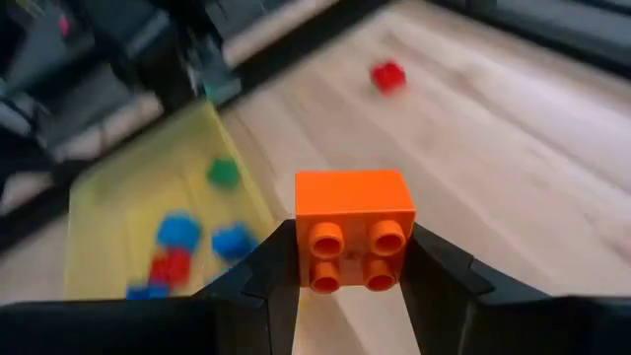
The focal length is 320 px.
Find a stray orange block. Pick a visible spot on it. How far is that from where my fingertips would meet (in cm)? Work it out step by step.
Where the fingertips would meet: pixel (352, 232), depth ~ 10.9 cm
Stray orange block: pixel (356, 211), depth ~ 8.2 cm
Forward = object depth - fingertip depth = 8.2 - 10.9 = -2.7 cm
Right of the fingertips ~ -0.2 cm
Down from the fingertips ~ -1.0 cm
Straight-line distance = sqrt(forward**2 + right**2 + down**2) = sqrt((-2.7)**2 + (-0.2)**2 + (-1.0)**2) = 2.9 cm
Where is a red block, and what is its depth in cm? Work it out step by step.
Location: (386, 73)
Edges: (373, 83), (402, 69)
Apparent size = sqrt((402 - 373)**2 + (83 - 69)**2) = 32 px
True size ~ 3.7 cm
Depth = focal length * true size / apparent size = 320 * 3.7 / 32 = 37.0 cm
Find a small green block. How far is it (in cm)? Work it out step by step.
Location: (222, 174)
Edges: (207, 174), (239, 174)
Apparent size = 239 - 207 = 32 px
True size ~ 3.8 cm
Depth = focal length * true size / apparent size = 320 * 3.8 / 32 = 38.0 cm
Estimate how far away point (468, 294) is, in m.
0.060
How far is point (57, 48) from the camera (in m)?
0.741
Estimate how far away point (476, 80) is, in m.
0.347
